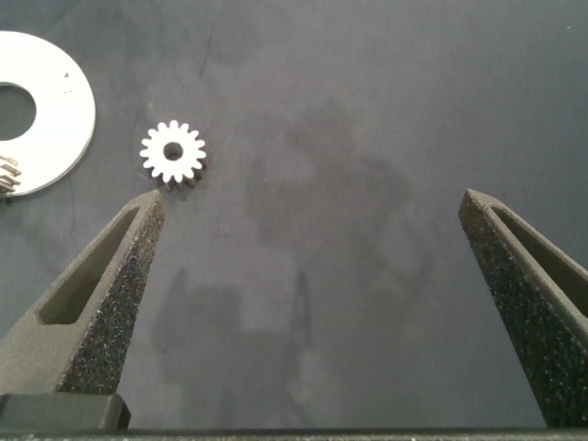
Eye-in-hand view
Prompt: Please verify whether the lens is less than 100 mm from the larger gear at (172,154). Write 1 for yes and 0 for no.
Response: 0

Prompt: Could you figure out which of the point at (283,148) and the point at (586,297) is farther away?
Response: The point at (283,148).

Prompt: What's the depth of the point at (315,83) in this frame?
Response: 370 mm.

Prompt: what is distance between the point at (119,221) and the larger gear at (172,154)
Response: 240 mm.

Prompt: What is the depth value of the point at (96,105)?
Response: 331 mm.

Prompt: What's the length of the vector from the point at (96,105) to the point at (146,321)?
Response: 187 mm.

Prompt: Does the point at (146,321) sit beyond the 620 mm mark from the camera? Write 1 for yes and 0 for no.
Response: 0

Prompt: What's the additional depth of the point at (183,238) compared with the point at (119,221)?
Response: 227 mm.

